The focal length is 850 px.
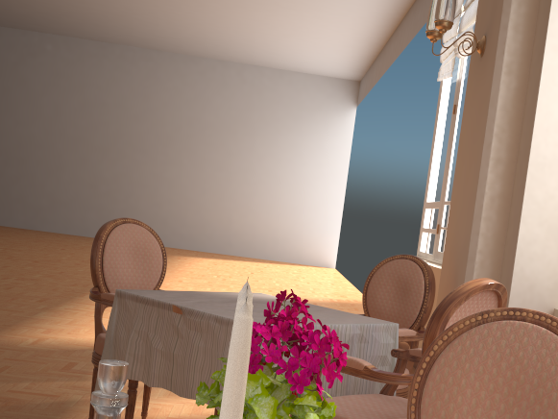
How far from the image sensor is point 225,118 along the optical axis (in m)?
18.1

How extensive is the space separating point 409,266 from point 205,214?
14.3 m

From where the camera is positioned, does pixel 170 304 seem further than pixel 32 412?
No

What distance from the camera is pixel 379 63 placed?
14544mm

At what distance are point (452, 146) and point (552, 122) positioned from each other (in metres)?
3.41

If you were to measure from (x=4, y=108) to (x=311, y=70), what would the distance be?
6.28m

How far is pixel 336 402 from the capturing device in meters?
2.88

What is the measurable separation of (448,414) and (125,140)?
17.0m

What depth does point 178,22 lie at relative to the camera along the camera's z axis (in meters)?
14.9

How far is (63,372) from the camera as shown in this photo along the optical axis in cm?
486

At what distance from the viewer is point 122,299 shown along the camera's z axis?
325 cm

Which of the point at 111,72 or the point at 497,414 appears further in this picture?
the point at 111,72

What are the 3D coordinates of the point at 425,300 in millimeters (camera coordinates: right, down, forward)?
(664, 410, 3800)

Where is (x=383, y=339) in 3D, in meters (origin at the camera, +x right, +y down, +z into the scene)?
(0.40, 0.50, 3.22)

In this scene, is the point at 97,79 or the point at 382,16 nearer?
the point at 382,16

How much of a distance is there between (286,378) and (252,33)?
14.5 m

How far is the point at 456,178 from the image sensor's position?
13.7 ft

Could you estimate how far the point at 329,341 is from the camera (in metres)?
0.71

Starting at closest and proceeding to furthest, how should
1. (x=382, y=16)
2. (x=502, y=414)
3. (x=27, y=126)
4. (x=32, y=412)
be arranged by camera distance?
(x=502, y=414) → (x=32, y=412) → (x=382, y=16) → (x=27, y=126)

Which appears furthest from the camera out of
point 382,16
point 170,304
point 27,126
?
point 27,126

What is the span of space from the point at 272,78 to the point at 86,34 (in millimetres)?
3749

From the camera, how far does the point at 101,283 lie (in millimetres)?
3796

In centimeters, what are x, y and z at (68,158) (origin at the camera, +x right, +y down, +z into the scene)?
(-429, -104, 1806)
